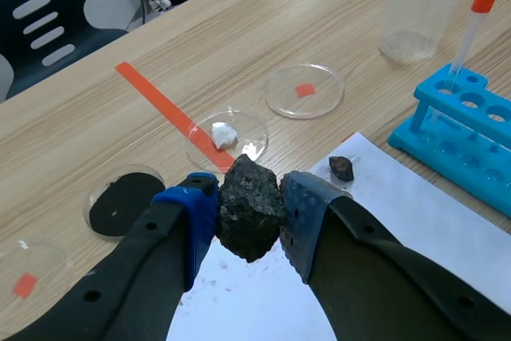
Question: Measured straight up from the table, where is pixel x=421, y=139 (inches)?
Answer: 0.8 inches

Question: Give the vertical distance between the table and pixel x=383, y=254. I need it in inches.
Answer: 8.7 inches

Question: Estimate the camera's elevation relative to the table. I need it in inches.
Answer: 12.0 inches

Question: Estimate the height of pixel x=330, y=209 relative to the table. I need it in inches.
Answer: 8.5 inches

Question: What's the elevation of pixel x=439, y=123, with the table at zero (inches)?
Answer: 0.8 inches

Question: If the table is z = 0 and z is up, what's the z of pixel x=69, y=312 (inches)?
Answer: 9.5 inches

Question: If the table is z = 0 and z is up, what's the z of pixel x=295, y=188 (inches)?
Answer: 8.1 inches

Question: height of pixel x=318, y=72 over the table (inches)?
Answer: 0.0 inches

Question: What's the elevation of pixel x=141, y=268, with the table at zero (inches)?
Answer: 9.0 inches

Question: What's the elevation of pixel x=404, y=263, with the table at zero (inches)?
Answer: 8.8 inches

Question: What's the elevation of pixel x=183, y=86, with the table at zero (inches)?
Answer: 0.0 inches

